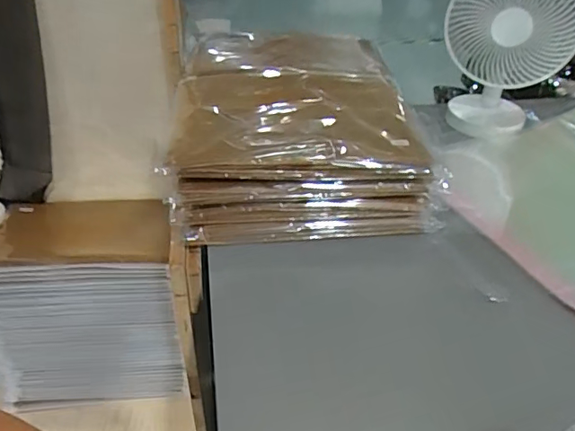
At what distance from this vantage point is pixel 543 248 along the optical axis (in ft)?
3.026

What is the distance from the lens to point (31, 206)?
84.3 cm

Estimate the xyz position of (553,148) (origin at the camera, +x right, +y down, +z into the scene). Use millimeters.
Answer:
(445, -112, 842)

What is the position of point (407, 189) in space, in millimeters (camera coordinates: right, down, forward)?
(137, -30, 577)

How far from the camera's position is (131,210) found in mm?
872

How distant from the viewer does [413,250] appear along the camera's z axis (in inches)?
23.87

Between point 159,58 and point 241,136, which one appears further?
point 159,58

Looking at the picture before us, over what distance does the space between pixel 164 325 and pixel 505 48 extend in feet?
2.179

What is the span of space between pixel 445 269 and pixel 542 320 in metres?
0.110

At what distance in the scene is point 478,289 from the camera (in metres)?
0.556

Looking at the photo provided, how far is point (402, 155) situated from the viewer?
0.562 m

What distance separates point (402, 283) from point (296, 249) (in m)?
0.128

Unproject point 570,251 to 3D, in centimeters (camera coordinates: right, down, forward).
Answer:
(51.8, 6.6, 92.0)

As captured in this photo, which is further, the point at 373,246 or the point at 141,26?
the point at 141,26

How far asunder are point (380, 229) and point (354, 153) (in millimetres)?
114

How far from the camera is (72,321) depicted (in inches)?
29.89

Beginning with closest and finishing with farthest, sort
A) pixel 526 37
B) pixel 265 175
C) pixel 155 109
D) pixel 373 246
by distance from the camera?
pixel 265 175 → pixel 373 246 → pixel 526 37 → pixel 155 109

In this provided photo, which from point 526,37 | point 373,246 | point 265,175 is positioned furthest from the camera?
point 526,37

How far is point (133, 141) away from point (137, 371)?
1.259ft

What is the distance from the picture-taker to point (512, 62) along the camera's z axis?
2.535 feet

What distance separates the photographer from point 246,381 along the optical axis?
0.565 metres

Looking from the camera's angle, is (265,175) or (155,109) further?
(155,109)

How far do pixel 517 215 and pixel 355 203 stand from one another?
1.449 feet
